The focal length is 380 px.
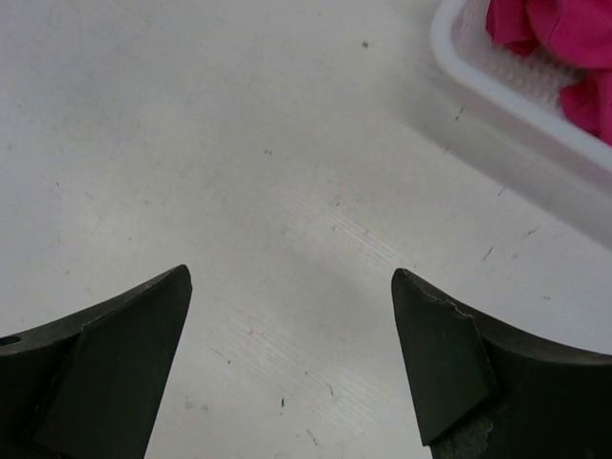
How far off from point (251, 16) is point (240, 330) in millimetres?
307

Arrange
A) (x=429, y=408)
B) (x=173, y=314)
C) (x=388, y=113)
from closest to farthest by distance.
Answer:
1. (x=429, y=408)
2. (x=173, y=314)
3. (x=388, y=113)

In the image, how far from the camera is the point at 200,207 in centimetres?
36.2

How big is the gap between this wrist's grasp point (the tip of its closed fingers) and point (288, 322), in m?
0.211

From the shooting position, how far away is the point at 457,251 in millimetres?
342

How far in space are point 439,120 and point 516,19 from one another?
94mm

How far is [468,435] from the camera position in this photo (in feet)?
0.275

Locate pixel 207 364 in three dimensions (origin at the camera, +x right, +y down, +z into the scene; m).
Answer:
(-0.093, 0.125, 0.352)

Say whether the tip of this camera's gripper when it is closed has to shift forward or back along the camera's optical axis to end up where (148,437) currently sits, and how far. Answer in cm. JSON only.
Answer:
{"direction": "back", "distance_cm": 3.6}

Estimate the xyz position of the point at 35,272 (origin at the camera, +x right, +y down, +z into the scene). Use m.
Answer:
(-0.271, 0.040, 0.372)

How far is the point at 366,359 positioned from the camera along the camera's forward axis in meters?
0.343

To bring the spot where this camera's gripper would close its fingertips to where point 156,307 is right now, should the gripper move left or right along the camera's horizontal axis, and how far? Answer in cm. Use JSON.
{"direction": "left", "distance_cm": 4.0}

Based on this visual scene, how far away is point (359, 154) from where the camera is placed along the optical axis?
35.4 cm

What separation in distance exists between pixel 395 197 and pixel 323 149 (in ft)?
0.266

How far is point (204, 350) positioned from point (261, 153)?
19.5cm

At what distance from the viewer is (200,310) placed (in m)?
0.355

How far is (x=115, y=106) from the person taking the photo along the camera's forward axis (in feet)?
1.237

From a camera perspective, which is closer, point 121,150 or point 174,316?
point 174,316

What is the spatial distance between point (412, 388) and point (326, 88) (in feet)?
0.997

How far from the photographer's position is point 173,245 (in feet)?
1.187

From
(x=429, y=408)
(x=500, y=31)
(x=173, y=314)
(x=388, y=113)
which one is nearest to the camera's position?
(x=429, y=408)

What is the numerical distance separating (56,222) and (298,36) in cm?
30.3

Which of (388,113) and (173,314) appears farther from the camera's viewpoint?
(388,113)

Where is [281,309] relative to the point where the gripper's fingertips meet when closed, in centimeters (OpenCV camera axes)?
(-1.7, 5.5, 20.1)

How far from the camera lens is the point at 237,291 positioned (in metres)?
0.354

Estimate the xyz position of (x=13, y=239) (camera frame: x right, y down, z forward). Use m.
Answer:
(-0.296, 0.007, 0.376)
